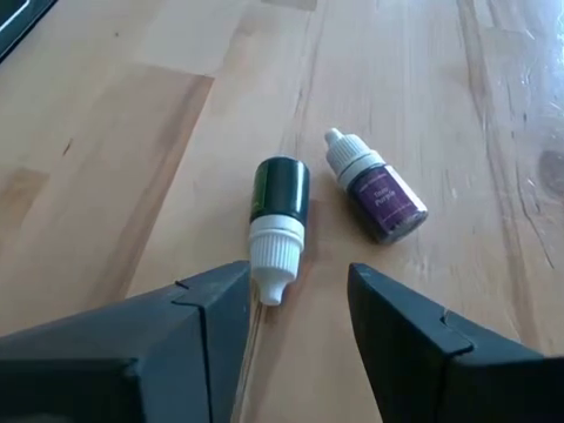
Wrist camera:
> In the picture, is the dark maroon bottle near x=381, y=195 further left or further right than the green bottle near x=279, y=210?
right
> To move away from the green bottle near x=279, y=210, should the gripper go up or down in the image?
down
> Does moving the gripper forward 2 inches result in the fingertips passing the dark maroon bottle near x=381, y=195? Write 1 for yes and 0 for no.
1
